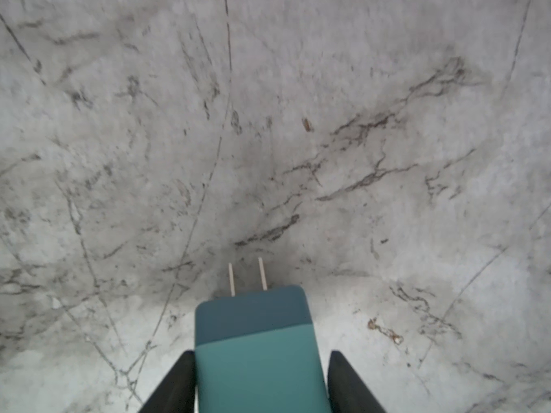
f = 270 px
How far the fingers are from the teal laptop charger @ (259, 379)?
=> 1.7 centimeters.
